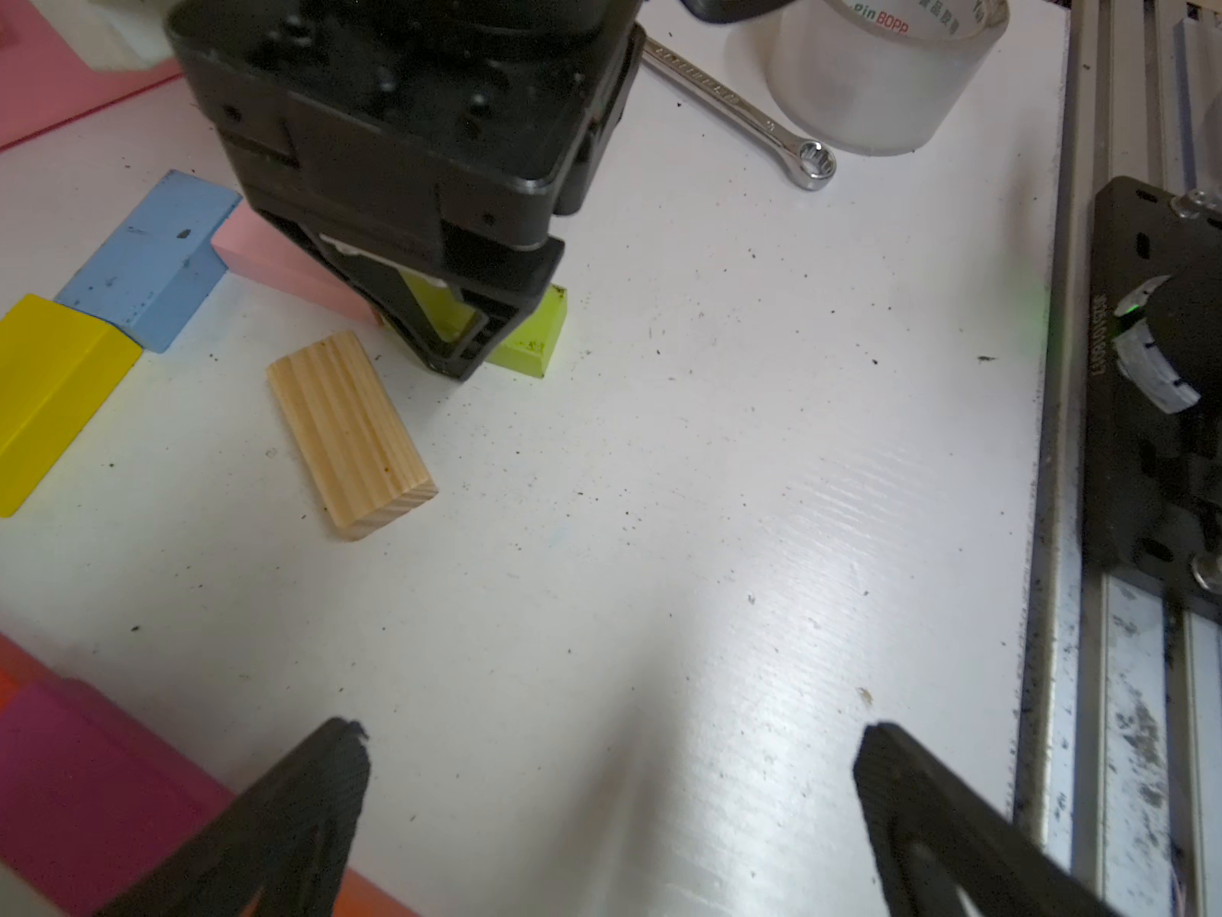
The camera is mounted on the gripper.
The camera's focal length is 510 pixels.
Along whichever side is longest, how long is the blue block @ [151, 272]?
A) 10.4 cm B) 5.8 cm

B

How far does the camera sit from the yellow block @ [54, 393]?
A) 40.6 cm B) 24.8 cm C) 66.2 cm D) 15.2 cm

D

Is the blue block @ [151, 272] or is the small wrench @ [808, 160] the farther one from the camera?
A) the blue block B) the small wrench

B

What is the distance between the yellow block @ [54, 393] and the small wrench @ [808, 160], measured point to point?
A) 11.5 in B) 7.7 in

A

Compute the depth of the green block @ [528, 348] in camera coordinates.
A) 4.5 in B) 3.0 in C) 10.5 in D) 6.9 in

D

